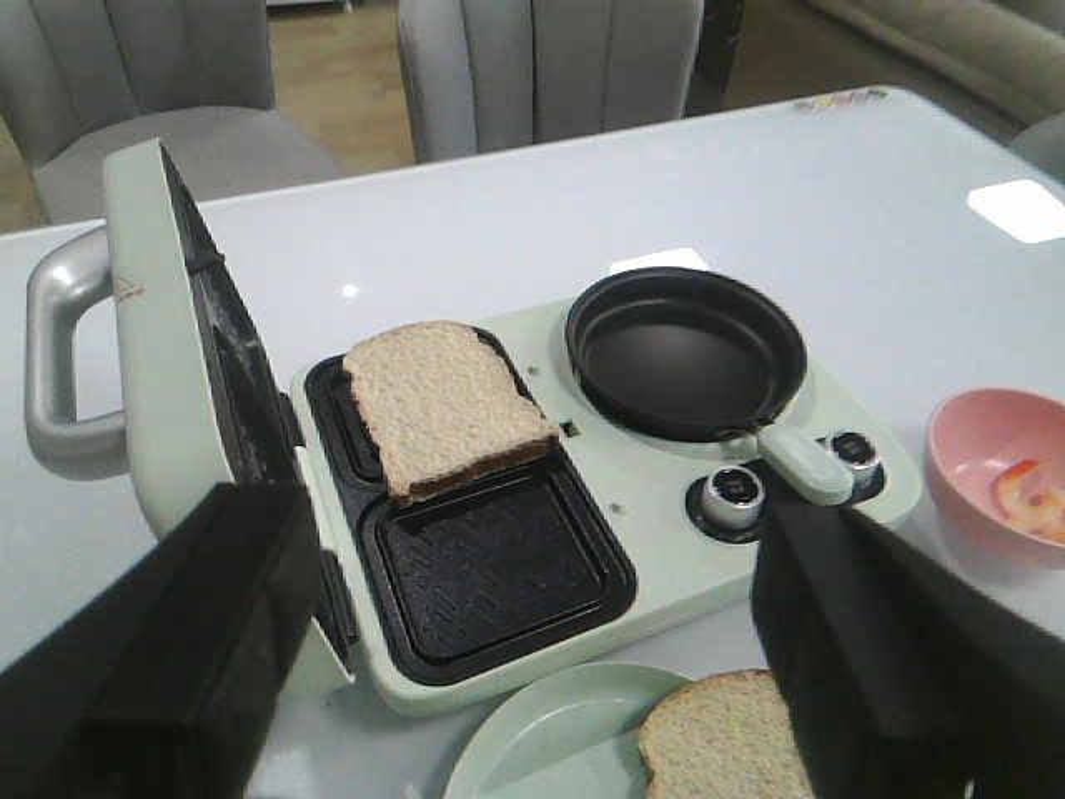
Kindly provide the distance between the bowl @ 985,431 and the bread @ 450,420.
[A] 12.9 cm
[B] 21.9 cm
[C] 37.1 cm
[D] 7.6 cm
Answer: [C]
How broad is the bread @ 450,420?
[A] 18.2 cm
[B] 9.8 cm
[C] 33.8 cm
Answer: [B]
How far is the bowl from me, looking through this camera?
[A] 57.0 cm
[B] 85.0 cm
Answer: [A]
